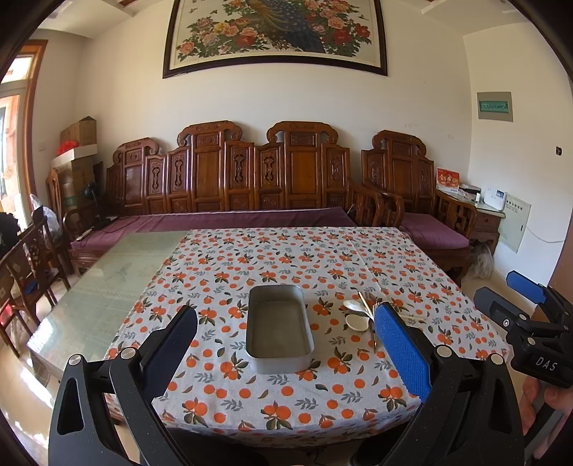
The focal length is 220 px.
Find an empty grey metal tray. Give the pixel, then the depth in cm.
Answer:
(278, 327), 46.6 cm

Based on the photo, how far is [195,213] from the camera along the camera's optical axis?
4.945 feet

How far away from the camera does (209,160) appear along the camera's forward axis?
1489mm

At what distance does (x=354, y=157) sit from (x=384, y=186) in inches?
12.97

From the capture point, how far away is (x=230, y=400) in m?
0.302

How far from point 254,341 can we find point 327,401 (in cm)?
19.8

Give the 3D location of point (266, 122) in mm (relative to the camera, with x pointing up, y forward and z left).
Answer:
(902, 1453, 145)

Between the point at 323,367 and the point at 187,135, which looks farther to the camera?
the point at 187,135

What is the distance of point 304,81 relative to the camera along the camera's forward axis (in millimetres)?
1320

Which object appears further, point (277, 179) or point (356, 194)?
point (277, 179)

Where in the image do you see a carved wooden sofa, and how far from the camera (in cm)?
[251,186], 154.0 cm

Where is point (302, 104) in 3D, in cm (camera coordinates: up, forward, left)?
(103.2, 140.3, -11.8)

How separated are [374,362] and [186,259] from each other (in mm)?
657

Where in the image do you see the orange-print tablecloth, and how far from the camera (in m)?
(287, 265), 0.704 m

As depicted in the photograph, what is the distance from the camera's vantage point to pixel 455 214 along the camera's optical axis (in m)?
1.280

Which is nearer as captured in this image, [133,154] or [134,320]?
[134,320]

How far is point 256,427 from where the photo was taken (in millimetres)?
257

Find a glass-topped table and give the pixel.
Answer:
[97, 298]

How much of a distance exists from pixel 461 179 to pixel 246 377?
7.739 ft

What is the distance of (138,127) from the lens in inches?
54.05

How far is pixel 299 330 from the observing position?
1.505 ft
